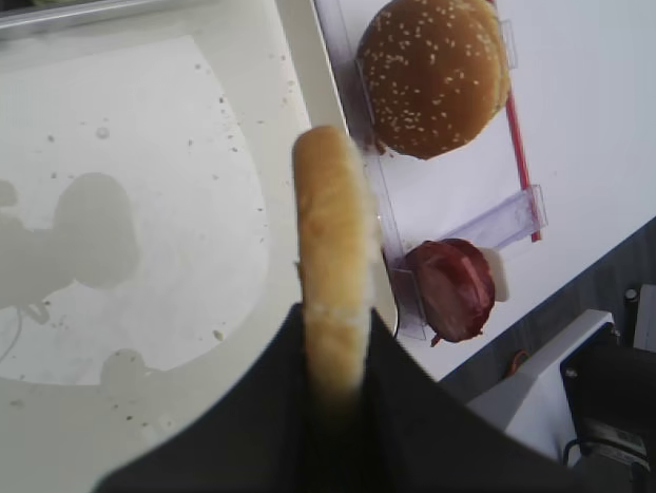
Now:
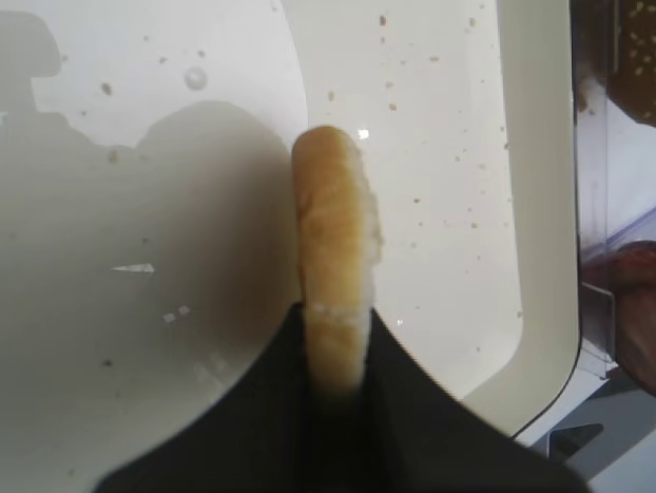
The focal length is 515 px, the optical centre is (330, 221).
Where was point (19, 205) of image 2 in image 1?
out of view
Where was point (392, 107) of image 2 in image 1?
[235, 150]
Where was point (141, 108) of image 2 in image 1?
[70, 148]
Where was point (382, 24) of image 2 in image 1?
[221, 102]
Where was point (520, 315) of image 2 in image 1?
hidden
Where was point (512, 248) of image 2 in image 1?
hidden
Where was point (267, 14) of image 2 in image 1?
[145, 98]
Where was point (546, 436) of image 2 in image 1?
hidden
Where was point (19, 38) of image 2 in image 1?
[4, 113]
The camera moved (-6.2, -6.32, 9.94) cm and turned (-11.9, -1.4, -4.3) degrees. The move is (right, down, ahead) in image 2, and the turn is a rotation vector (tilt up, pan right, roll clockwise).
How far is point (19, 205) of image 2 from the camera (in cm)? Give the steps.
In image 1: out of view, so can't triangulate
Depth by eye ≈ 12.5 cm
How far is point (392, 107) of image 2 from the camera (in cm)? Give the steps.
In image 1: (235, 150)
Lens distortion: small
Without the rotation = (235, 150) rotated by (11.9, 1.4, 4.3) degrees = (253, 30)
Parallax in x = 253 - 392 = -139 px
Pixels from centre = 253 - 330 = -77 px
Depth = (focal length × move right - pixels from centre × move ahead) / parallax = (515 × (-6.2) - (-77) × 9.94) / (-139) = (-3193 - (-765.38)) / (-139) = -2427.62 / (-139) = 17.5 cm
